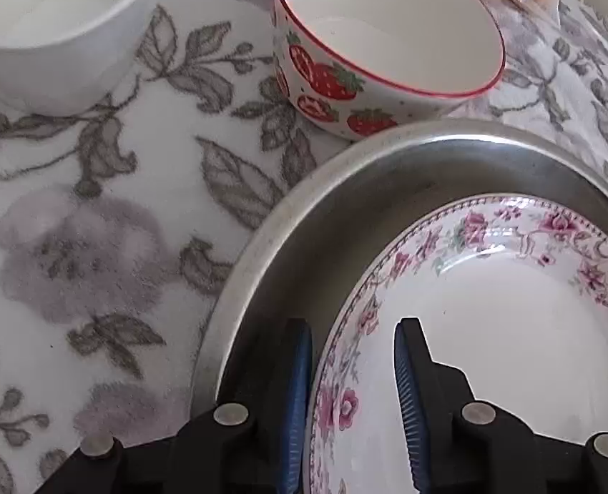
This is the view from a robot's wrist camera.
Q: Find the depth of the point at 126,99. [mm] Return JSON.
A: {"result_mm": 184}
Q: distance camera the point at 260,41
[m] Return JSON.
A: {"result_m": 0.215}
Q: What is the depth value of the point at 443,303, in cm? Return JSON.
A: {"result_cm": 15.2}
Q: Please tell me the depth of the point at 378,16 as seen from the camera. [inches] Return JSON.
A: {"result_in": 8.8}
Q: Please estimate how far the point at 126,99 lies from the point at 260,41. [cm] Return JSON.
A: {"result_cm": 7.9}
